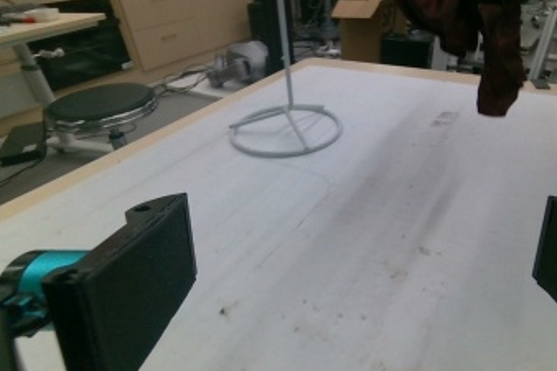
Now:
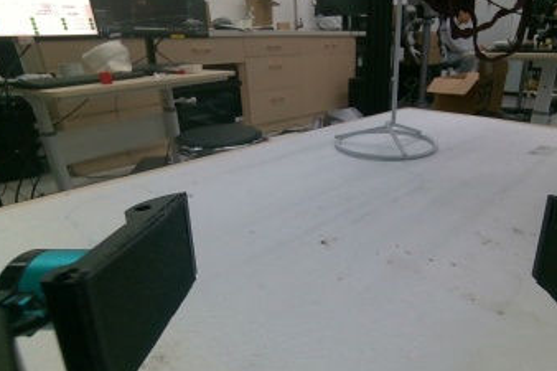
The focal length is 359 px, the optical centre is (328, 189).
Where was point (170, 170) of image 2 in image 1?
[25, 214]
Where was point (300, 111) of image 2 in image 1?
[198, 47]
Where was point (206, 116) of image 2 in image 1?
[86, 63]
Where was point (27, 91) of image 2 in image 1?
out of view
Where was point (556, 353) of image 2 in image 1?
out of view
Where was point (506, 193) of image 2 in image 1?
[412, 193]
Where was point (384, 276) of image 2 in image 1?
[292, 353]
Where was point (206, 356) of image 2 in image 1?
out of view
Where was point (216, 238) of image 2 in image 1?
hidden
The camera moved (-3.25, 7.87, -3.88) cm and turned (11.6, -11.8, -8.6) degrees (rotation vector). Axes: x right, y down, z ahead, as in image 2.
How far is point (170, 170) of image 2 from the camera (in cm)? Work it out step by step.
Same point in image 1: (25, 214)
Lens distortion: small
With the camera's turn undone = (25, 214) rotated by (-11.6, 11.8, 8.6) degrees = (124, 245)
Shift in y = 245 − 170 = 75 px
Pixels from centre = 245 − 189 = 56 px
Depth = (focal length × move down − pixels from centre × move ahead) / shift = (359 × 7.87 − 56 × (-3.88)) / 75 = (2825.33 − (-217.28)) / 75 = 3042.61 / 75 = 40.6 cm
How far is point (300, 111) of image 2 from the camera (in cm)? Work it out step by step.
Same point in image 1: (198, 47)
Lens distortion: small
With the camera's turn undone = (198, 47) rotated by (-11.6, 11.8, 8.6) degrees = (297, 120)
Shift in y = 120 − 111 = 9 px, too small to triangulate
Depth ≈ 323.2 cm
